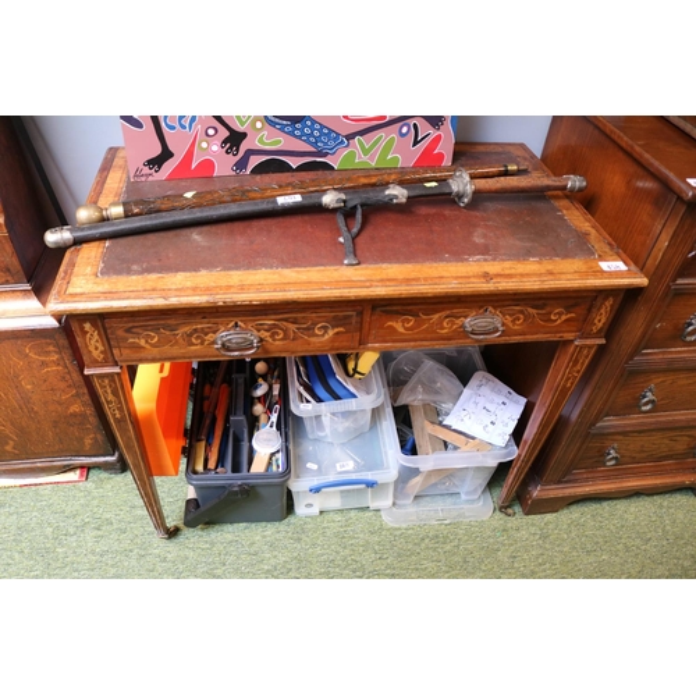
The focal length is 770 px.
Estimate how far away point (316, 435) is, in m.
1.707
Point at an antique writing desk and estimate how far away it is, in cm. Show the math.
Pixel: (345, 304)
Edges: (49, 304), (642, 279)
Size in pixels = sqrt((642 - 49)**2 + (304 - 279)**2) = 594 px
Physical size ~ 102.1 cm
Depth = focal length * physical size / size in pixels = 770 * 102.1 / 594 = 132.4 cm
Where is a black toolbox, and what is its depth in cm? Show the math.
Pixel: (233, 446)
Edges: (231, 521), (241, 359)
Size in pixels = sqrt((241 - 231)**2 + (521 - 359)**2) = 162 px
Physical size ~ 35.0 cm
Depth = focal length * physical size / size in pixels = 770 * 35.0 / 162 = 166.4 cm
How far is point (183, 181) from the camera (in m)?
1.455
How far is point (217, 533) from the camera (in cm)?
169.4
